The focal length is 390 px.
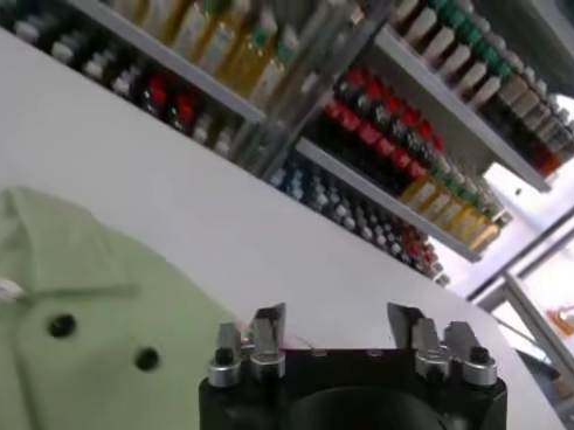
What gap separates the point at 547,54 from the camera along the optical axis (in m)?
1.26

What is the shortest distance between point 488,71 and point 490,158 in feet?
1.94

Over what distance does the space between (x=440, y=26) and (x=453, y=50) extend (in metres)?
0.08

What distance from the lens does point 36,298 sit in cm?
25.0

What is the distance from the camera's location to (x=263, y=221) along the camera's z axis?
1.607ft

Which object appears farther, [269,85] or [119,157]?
[269,85]

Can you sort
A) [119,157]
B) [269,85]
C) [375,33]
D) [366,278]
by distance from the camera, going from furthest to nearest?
[269,85]
[375,33]
[366,278]
[119,157]

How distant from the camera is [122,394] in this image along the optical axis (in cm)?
23.7

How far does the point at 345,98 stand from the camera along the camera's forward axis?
107.7 cm

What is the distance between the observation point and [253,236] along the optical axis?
1.480 feet

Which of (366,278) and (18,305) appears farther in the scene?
(366,278)

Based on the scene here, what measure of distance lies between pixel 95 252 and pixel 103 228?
0.097 ft

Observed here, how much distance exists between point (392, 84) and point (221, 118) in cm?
63.3

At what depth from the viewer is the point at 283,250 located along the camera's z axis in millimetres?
471

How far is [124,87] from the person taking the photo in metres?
1.01

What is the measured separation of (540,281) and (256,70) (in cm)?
230.5

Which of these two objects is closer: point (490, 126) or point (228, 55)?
point (228, 55)

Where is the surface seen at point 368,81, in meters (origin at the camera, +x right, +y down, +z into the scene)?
(0.242, -0.393, 1.124)

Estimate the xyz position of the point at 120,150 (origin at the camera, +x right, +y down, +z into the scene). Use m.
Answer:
(-0.172, -0.067, 0.416)

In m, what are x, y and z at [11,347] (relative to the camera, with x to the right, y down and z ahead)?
(-0.152, 0.073, 0.222)

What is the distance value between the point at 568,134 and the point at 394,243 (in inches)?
27.09

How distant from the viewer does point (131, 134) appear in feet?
1.47

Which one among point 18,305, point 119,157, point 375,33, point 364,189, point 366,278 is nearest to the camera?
point 18,305
